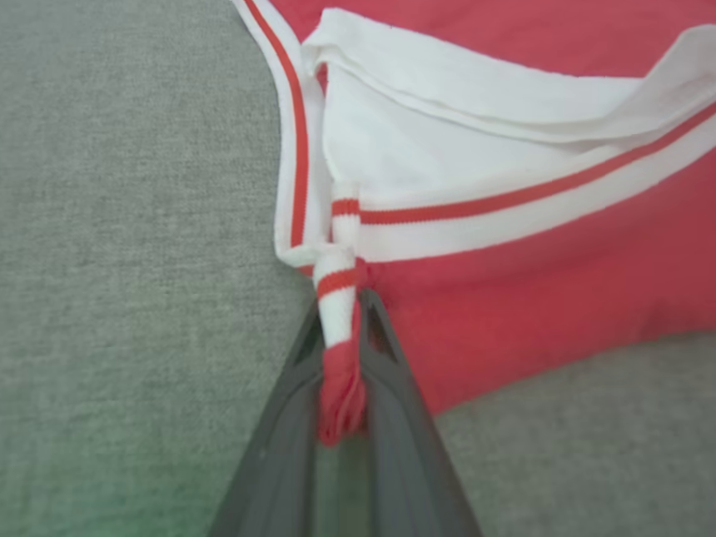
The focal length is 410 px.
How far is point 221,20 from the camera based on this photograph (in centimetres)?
15.0

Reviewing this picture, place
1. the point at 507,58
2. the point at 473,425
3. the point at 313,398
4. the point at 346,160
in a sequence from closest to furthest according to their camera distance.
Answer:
the point at 313,398
the point at 473,425
the point at 346,160
the point at 507,58

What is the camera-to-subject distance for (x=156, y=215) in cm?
10.6

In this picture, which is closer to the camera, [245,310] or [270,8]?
[245,310]

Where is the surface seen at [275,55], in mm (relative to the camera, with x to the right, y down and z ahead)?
(-29, -75, 144)

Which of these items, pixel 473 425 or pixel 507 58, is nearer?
pixel 473 425

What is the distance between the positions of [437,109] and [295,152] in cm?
5.1

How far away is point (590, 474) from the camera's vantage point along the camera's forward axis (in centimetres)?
9.1

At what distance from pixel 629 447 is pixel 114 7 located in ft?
0.72

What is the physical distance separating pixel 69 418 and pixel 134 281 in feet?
0.11

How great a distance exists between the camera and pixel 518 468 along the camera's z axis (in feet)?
0.29

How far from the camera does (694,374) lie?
105 millimetres

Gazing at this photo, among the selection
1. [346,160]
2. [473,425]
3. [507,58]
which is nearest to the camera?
[473,425]

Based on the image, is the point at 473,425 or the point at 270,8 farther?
the point at 270,8

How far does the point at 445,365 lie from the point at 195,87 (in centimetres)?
11.6

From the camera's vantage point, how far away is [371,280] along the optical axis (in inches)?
3.98

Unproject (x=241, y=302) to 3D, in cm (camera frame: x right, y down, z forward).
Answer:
(-2.9, 0.8, 9.7)

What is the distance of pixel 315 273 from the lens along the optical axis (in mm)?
96

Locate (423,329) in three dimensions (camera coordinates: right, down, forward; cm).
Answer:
(1.6, 1.5, 9.8)

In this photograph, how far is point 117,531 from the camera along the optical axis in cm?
7.4

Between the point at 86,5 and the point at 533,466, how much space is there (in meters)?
0.21

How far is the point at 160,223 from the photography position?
10.5 centimetres

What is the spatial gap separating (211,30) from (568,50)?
137 mm
